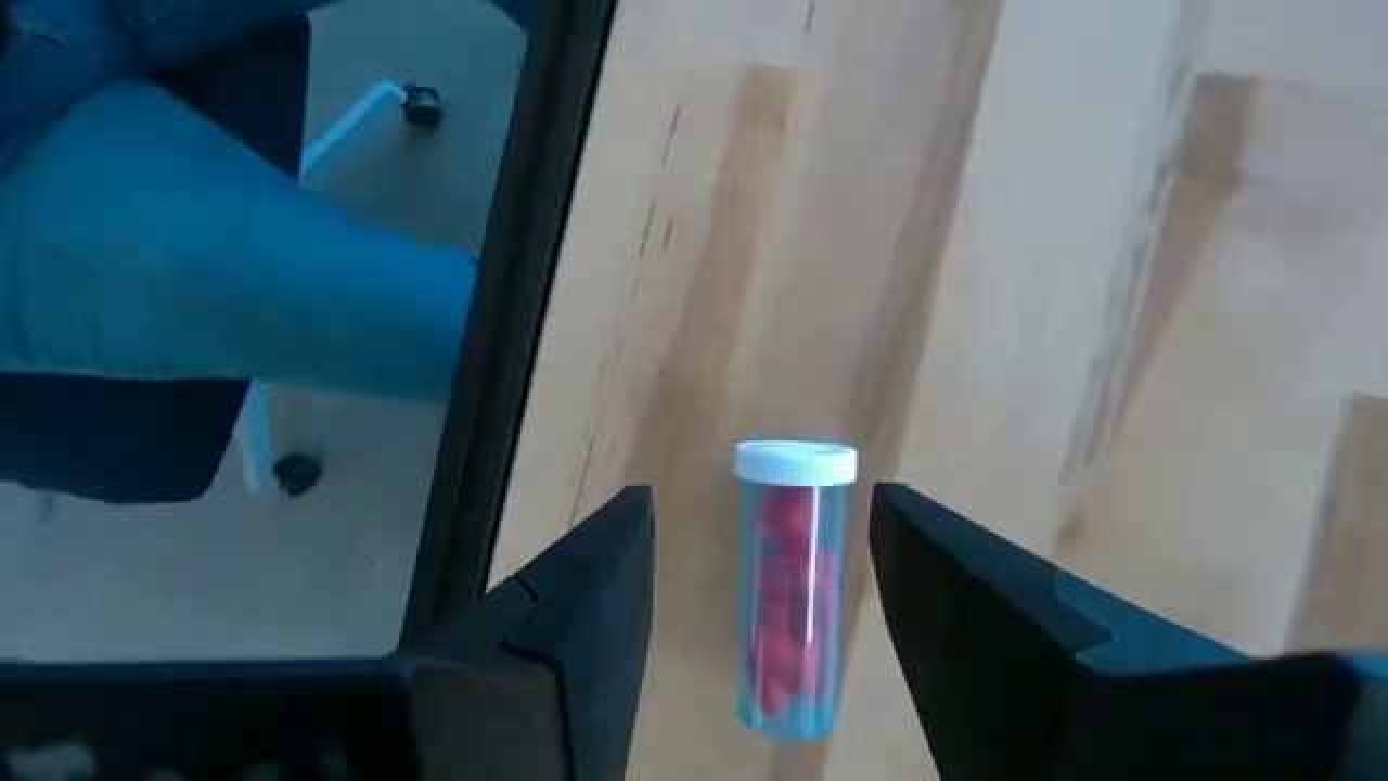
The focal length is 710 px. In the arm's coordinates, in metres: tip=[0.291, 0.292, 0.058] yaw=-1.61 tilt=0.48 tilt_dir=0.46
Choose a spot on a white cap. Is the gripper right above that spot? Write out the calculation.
White cap: pixel (797, 463)
Where the gripper would land: (797, 492)
Gap right in the picture ≈ 0.000 m
Gap up in the picture ≈ 0.006 m
Picture right, in the arm's axes = (cos(yaw), sin(yaw)) = (cos(-1.61), sin(-1.61)) = (-0.039, -0.999)
Picture up, in the arm's axes = (-sin(yaw), cos(yaw)) = (0.999, -0.039)
Move = gap right × picture right + gap up × picture up = 0.000 × (-0.039, -0.999) + 0.006 × (0.999, -0.039) = (0.006, 0.000) m
New position = tip + move = (0.291, 0.292) + (0.006, 0.000) = (0.297, 0.292) m
Length of the move = √(0.006² + 0.000²) = 0.006 m
Lined up (within 0.02 m)? 0.006 < 0.02, so yes
